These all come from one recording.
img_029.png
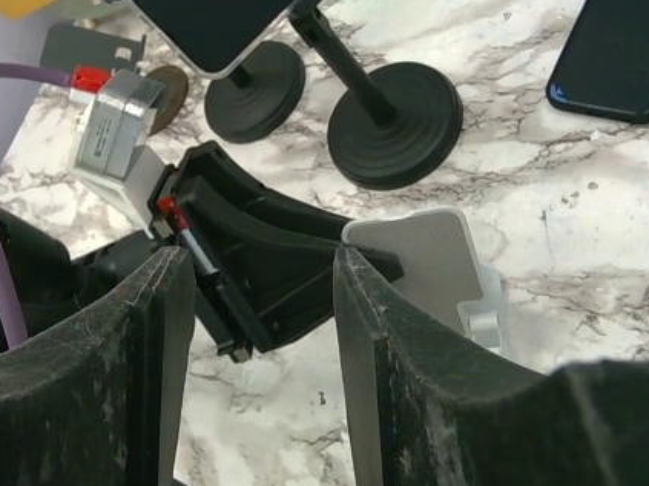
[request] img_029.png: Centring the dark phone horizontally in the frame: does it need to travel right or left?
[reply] Left
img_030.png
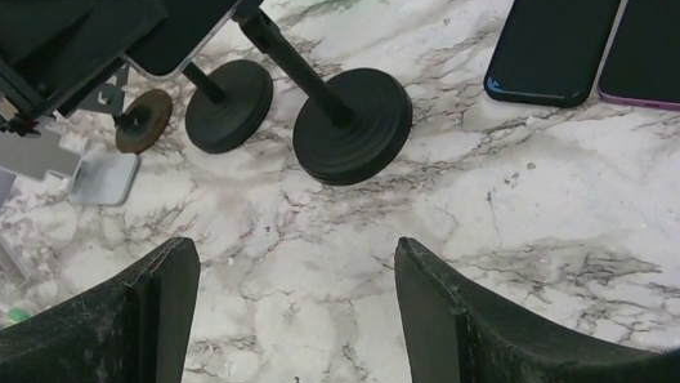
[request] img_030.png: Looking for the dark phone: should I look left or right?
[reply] Right
